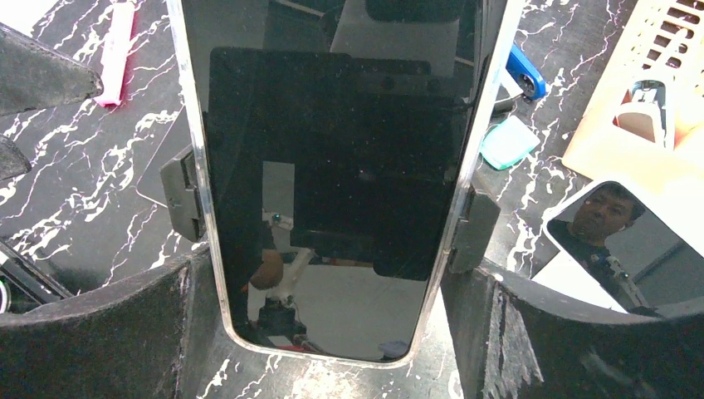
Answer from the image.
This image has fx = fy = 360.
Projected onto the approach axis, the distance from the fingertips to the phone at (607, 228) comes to 8cm.
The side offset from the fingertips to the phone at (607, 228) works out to 21cm to the right.
